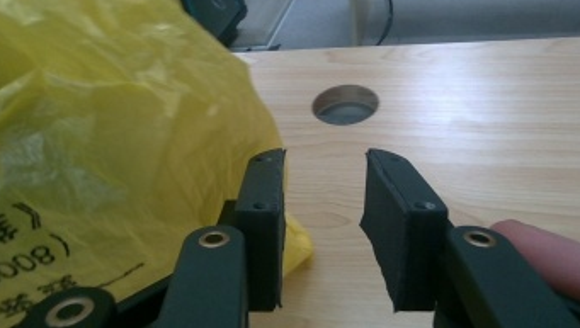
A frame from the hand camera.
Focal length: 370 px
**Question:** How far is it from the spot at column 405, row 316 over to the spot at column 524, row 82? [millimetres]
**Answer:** 196 mm

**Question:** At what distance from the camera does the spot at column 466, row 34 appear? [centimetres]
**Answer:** 148.9 cm

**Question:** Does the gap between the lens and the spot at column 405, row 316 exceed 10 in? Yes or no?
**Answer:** no

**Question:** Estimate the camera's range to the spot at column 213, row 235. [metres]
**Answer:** 0.070 m

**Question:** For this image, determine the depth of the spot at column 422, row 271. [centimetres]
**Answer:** 7.4 cm

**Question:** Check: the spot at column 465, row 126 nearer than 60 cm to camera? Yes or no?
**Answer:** yes

